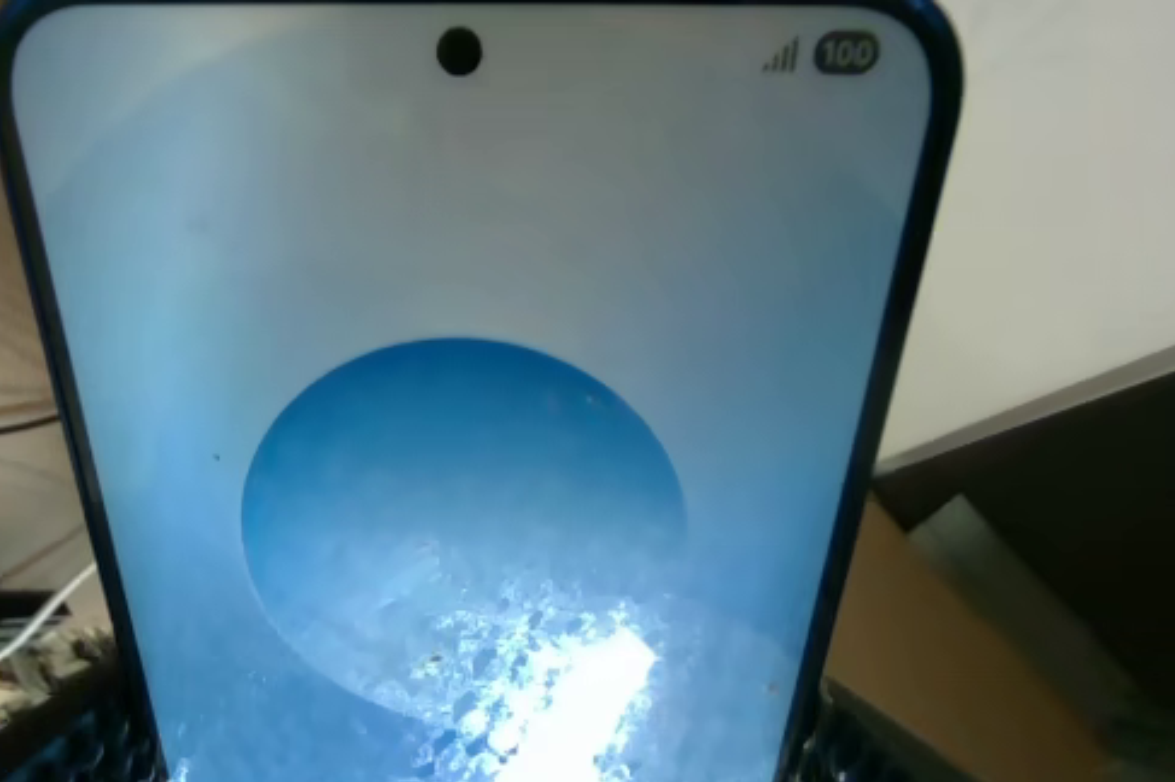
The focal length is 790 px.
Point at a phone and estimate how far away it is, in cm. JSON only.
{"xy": [474, 257], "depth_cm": 6.6}
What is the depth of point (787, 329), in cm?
6.7
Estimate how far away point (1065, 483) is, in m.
0.779
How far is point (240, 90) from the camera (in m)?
0.062
